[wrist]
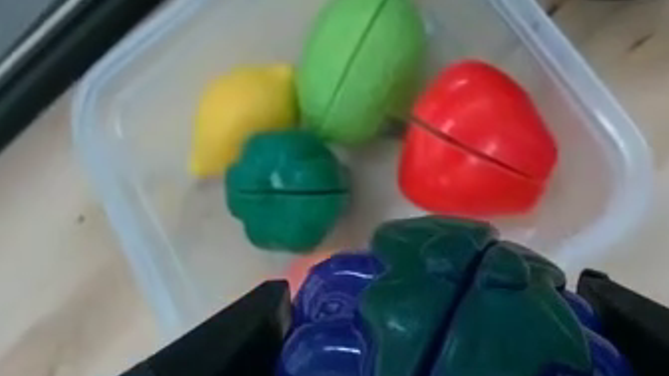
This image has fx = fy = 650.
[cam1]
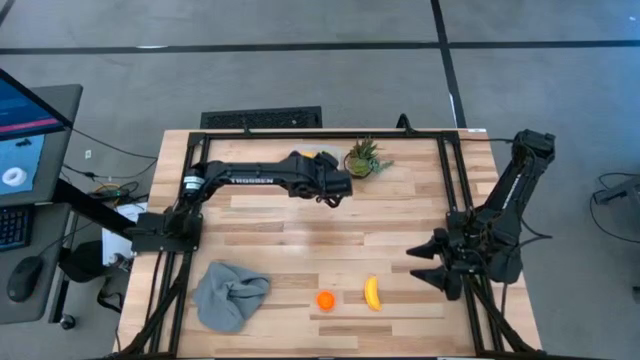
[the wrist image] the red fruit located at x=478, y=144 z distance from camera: 22.0 centimeters
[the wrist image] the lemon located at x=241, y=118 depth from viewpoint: 27.1 centimeters
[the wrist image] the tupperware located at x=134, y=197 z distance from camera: 25.5 centimeters
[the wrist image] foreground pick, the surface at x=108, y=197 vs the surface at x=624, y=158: the surface at x=624, y=158
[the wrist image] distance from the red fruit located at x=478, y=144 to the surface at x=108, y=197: 14.1 centimeters
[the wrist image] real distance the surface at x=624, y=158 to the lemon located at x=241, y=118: 15.1 centimeters
